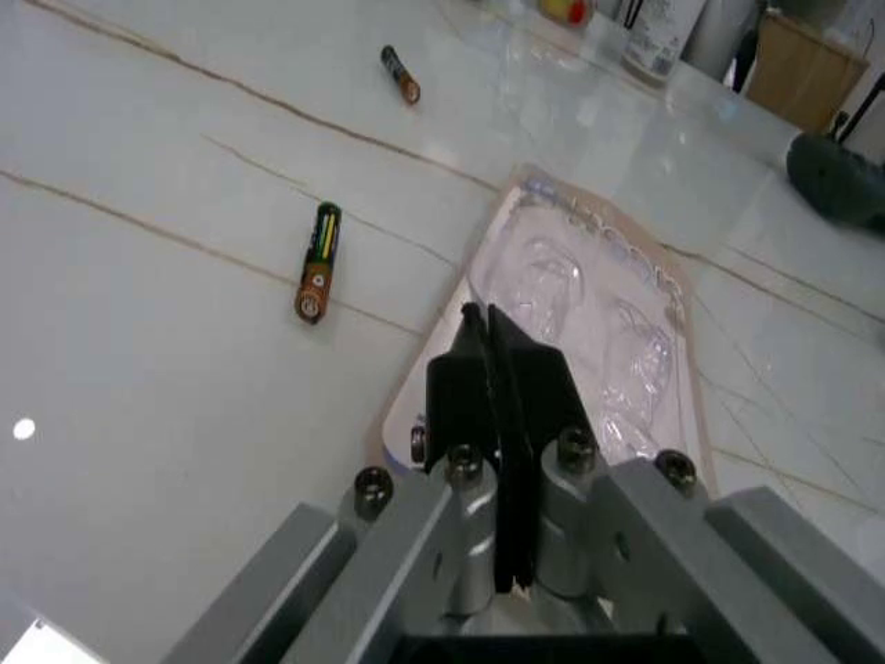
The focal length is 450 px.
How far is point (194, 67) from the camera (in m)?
0.23
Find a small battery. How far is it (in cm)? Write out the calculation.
Location: (311, 300)
Endpoints: (307, 320), (334, 204)
Apparent span = sqrt((334 - 307)**2 + (320 - 204)**2) = 119 px
True span ~ 4.0 cm
Distance from the camera = focal length * true span / apparent span = 450 * 4.0 / 119 = 15.1 cm
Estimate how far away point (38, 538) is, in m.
0.10
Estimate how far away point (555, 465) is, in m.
0.09
